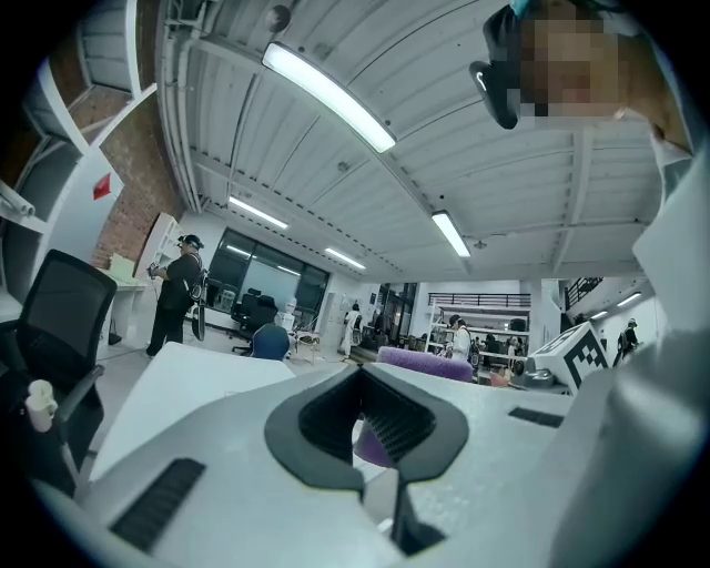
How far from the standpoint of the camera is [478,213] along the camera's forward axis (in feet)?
6.64

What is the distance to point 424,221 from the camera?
260.8 centimetres

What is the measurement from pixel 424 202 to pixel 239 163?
2.98 meters

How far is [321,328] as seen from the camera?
5014mm

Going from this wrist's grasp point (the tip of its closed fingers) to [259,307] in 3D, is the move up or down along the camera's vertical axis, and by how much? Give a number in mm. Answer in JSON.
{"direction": "down", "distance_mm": 454}

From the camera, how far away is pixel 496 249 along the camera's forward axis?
263.2 centimetres

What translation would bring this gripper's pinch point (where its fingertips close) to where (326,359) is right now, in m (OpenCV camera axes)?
(-0.764, 1.906, 3.855)

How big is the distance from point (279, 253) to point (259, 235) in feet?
2.70

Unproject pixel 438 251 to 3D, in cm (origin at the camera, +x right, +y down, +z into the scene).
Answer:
(177.0, -67.2, 338.7)

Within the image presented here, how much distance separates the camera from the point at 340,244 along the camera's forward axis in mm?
4222

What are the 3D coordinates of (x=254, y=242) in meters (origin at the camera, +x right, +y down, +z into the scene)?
(-2.973, -1.164, 4.382)

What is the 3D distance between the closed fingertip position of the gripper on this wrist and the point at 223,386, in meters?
0.67

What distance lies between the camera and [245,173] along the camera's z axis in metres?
2.29

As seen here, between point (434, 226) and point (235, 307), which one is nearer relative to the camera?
point (434, 226)

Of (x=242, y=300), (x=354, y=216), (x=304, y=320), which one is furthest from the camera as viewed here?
(x=304, y=320)

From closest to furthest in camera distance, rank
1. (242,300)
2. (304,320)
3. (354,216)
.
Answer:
(354,216) < (242,300) < (304,320)

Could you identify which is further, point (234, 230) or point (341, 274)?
point (341, 274)

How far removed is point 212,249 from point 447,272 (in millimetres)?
6313

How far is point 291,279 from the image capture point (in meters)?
5.01

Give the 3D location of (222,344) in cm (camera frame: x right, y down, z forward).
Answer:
(-264.4, 122.7, 267.7)

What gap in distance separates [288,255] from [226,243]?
6.065 ft

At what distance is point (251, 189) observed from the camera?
7.884 ft

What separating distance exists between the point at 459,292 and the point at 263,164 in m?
7.20

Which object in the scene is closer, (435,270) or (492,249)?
(492,249)

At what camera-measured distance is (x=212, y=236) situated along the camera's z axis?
3535mm

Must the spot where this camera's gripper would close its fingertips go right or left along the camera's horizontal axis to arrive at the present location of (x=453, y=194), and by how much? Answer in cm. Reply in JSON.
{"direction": "right", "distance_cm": 126.7}

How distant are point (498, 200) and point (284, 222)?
3547 millimetres
